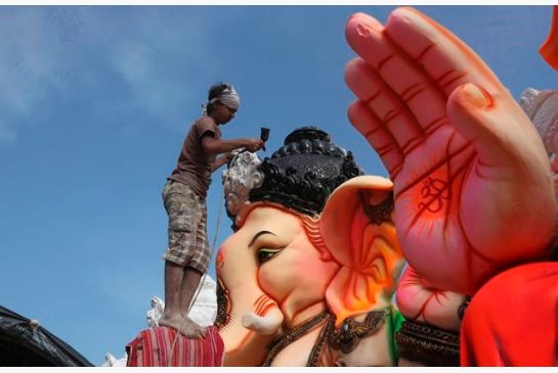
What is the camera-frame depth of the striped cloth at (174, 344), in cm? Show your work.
Opposite edges: (126, 346), (224, 346)
Actual span across the line of sight ≈ 37.6 cm
Apparent span = 224 - 126 = 98 px
Focal length ≈ 870 px
Distance = focal length × actual span / apparent span = 870 × 37.6 / 98 = 333.8 cm
